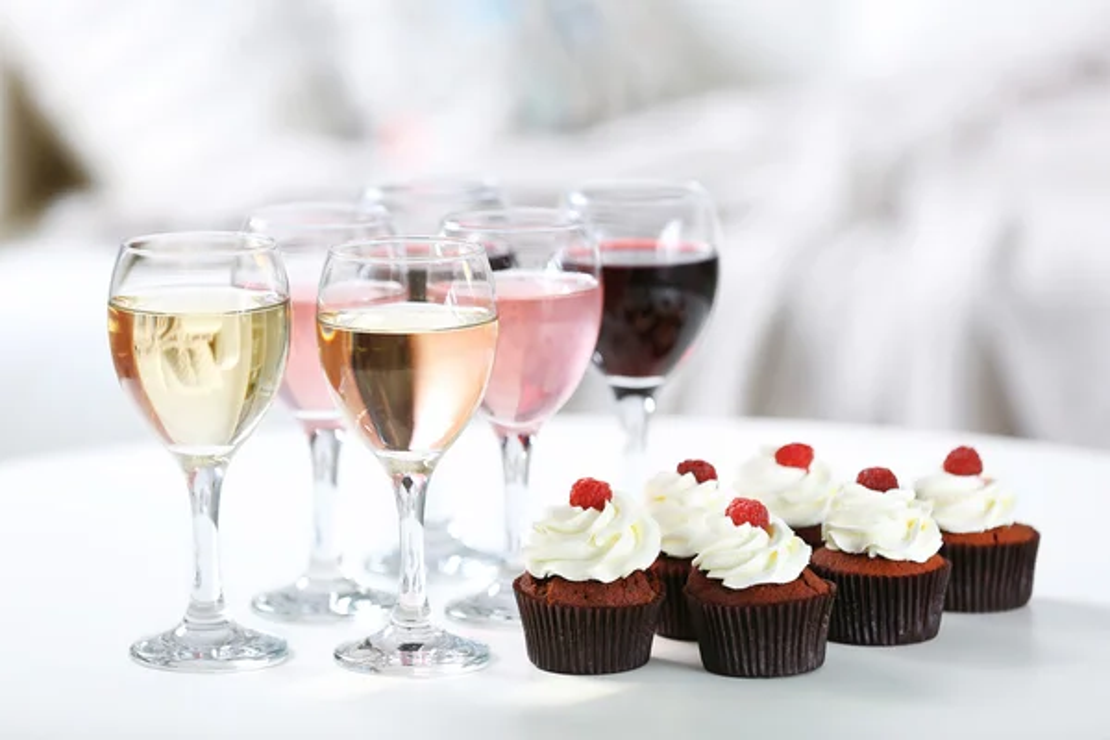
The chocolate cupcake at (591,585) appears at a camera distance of 118.9 cm.
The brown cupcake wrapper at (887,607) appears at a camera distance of 120.6 cm.
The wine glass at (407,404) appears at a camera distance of 117.4 cm.
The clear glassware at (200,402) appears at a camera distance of 118.6 cm.
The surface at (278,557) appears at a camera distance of 136.2 cm.
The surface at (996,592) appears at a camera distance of 125.8 cm.
